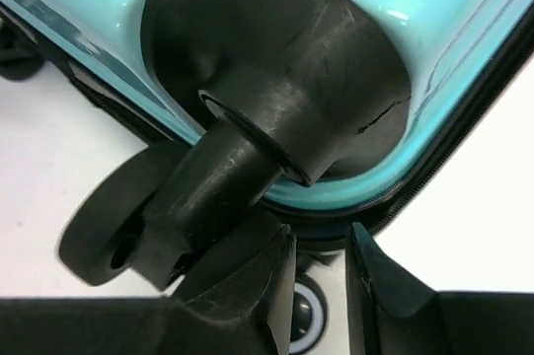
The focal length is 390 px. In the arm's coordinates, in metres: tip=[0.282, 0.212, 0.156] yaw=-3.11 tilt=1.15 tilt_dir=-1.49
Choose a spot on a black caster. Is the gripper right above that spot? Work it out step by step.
Black caster: pixel (21, 60)
Where the gripper would land: (336, 267)
Error right in the picture: about -0.300 m
Error up in the picture: about 0.199 m
Picture right, in the arm's axes = (cos(yaw), sin(yaw)) = (cos(-3.11), sin(-3.11)) = (-1.000, -0.032)
Picture up, in the arm's axes = (-sin(yaw), cos(yaw)) = (0.032, -1.000)
Move = error right * picture right + error up * picture up = -0.300 * (-1.000, -0.032) + 0.199 * (0.032, -1.000) = (0.306, -0.189) m
New position = tip + move = (0.282, 0.212) + (0.306, -0.189) = (0.588, 0.023) m
Length of the move = sqrt(0.306^2 + (-0.189)^2) = 0.360 m
Lined up (within 0.02 m)? 0.360 >= 0.02, so no
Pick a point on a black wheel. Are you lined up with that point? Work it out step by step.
Black wheel: pixel (100, 238)
Where the gripper would land: (336, 267)
Error right in the picture: about -0.058 m
Error up in the picture: about -0.005 m (measured parallel to the ground, though from here the point appears above the landing spot)
Picture right, in the arm's axes = (cos(yaw), sin(yaw)) = (cos(-3.11), sin(-3.11)) = (-1.000, -0.032)
Picture up, in the arm's axes = (-sin(yaw), cos(yaw)) = (0.032, -1.000)
Move = error right * picture right + error up * picture up = -0.058 * (-1.000, -0.032) + (-0.005) * (0.032, -1.000) = (0.058, 0.007) m
New position = tip + move = (0.282, 0.212) + (0.058, 0.007) = (0.340, 0.219) m
Length of the move = sqrt(0.058^2 + 0.007^2) = 0.058 m
Lined up (within 0.02 m)? 0.058 >= 0.02, so no
